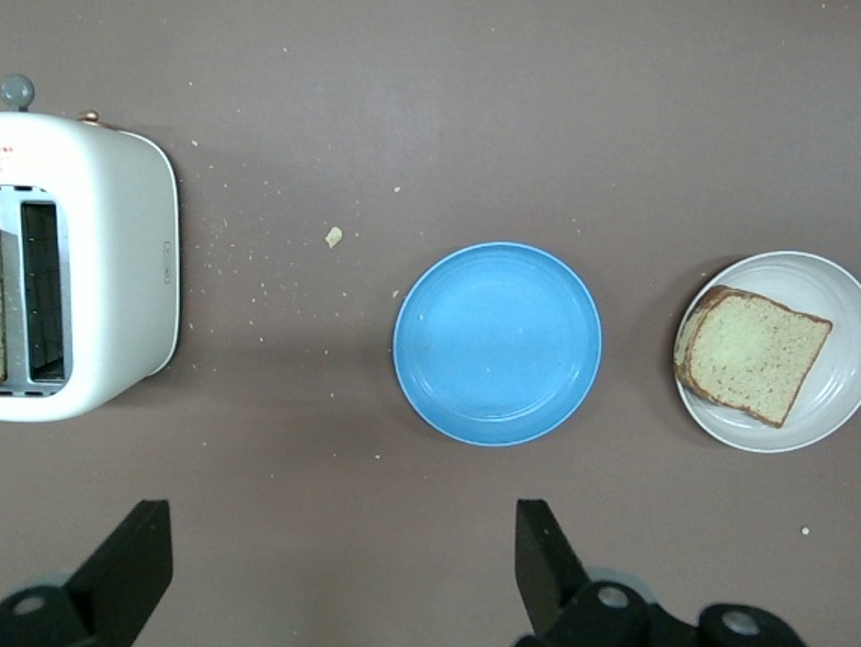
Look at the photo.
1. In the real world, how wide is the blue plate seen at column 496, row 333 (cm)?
19.7 cm
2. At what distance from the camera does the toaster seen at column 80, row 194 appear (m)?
0.402 m
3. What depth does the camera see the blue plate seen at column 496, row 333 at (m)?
0.571 m
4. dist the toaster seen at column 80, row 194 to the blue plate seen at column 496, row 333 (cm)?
37.7 cm
